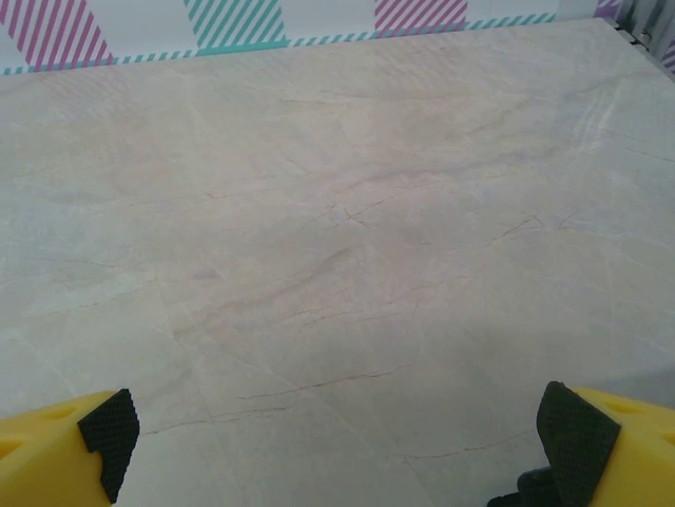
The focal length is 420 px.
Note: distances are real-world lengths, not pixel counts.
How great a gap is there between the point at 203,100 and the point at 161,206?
122mm

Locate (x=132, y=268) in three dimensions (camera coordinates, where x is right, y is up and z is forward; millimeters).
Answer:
(-107, -7, 221)

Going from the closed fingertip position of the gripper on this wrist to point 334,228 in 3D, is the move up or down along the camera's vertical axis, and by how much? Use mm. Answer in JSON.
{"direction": "up", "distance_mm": 50}

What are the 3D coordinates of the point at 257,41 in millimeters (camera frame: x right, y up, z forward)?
(-72, 207, 399)

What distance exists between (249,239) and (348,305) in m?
0.070

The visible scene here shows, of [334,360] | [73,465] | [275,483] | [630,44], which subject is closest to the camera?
[73,465]

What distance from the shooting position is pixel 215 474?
0.501 feet

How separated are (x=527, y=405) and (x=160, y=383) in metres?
0.151

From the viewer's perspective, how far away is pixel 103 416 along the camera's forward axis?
0.081 meters

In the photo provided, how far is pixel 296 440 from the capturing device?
158mm

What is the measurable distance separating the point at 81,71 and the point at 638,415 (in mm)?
466

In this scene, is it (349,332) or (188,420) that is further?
(349,332)

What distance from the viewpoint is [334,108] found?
0.308m

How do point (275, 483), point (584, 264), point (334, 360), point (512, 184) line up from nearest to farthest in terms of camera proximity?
point (275, 483), point (334, 360), point (584, 264), point (512, 184)

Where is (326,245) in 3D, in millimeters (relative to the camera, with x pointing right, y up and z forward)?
(-3, 5, 221)

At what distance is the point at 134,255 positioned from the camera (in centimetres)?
22.8

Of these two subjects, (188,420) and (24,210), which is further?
(24,210)

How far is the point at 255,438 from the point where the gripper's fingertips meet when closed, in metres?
0.083

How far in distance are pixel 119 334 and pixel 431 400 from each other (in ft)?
0.477

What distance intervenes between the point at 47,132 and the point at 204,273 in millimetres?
213

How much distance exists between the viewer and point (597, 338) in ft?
0.576

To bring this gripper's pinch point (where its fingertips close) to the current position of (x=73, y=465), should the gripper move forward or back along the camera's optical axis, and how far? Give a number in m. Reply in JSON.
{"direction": "back", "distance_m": 0.020}

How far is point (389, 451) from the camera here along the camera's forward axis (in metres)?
0.154

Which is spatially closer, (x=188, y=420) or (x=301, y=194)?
(x=188, y=420)

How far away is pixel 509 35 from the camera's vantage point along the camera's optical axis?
1.187 feet

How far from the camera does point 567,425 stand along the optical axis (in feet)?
0.273

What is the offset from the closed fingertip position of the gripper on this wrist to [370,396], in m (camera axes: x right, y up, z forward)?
(0.014, -0.022, 0.075)
